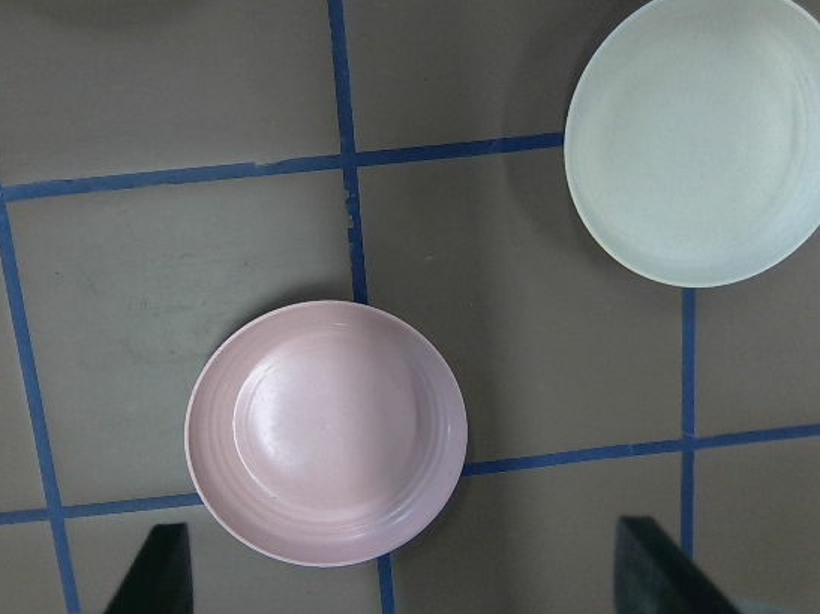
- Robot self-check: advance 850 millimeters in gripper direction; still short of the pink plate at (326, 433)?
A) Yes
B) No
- B) No
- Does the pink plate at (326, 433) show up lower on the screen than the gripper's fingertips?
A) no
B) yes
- A) no
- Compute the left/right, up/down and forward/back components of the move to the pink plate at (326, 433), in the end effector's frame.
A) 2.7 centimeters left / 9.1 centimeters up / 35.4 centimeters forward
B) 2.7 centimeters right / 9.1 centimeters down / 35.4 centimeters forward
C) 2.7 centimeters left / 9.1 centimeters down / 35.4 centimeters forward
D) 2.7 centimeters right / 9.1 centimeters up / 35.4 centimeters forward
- C) 2.7 centimeters left / 9.1 centimeters down / 35.4 centimeters forward
